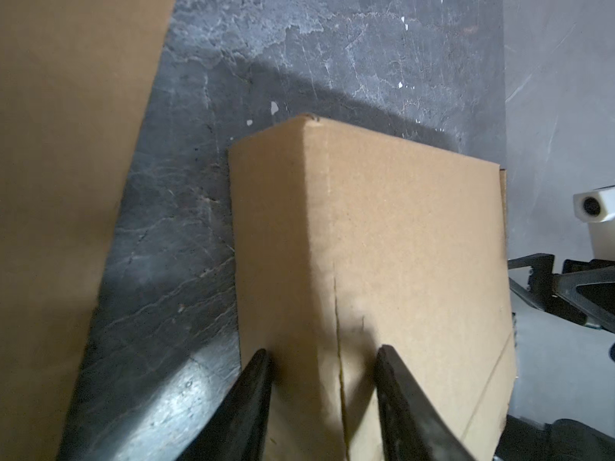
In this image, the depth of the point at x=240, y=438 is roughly 7.0 centimeters.
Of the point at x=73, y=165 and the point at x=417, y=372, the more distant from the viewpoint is the point at x=417, y=372.
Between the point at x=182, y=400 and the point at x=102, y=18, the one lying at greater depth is the point at x=182, y=400.
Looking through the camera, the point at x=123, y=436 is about 9.1 centimeters away.
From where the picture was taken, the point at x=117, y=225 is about 8.7 centimeters away.
